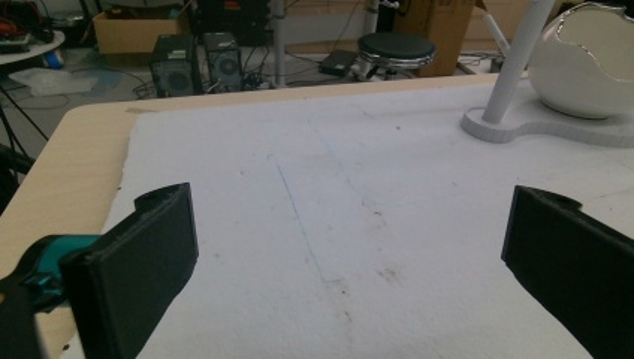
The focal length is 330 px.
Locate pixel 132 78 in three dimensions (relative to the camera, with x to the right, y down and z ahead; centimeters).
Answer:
(-114.5, -62.6, 199.7)

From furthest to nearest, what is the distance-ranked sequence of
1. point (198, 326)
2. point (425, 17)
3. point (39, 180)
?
point (425, 17), point (39, 180), point (198, 326)

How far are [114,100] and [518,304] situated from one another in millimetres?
2049

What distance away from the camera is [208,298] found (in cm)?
18.8

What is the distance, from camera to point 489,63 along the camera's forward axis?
2412 mm

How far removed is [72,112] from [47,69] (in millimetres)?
2257

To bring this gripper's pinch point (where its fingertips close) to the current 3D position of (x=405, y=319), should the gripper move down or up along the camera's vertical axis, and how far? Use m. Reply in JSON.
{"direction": "down", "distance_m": 0.072}

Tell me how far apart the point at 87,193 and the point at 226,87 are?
142.1cm

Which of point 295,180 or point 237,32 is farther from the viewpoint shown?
point 237,32

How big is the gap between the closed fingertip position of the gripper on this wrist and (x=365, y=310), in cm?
10.2

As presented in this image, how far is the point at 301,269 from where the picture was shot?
8.16 inches

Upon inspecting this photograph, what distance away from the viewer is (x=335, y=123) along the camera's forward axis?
1.188 feet

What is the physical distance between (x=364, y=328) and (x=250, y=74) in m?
1.975

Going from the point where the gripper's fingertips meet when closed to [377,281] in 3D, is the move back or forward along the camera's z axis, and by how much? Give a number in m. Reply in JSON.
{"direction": "forward", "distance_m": 0.089}

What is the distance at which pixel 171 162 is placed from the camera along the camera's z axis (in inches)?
11.41

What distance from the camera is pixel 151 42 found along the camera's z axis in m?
2.066

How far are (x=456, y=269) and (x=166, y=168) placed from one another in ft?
0.799

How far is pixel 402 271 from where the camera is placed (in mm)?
211

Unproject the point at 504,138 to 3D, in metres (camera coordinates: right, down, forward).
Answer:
(0.200, -0.044, 0.345)

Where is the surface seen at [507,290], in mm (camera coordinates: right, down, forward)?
(120, 70, 202)

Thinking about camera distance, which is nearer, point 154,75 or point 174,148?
point 174,148

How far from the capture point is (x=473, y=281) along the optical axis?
20.6 centimetres

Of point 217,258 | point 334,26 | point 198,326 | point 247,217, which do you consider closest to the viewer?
point 198,326

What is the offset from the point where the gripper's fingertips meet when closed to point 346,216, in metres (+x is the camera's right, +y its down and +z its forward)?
(0.012, 0.020, 0.134)

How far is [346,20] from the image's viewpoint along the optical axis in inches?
71.93

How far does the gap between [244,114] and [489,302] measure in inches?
11.58

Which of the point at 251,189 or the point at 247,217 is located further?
the point at 251,189
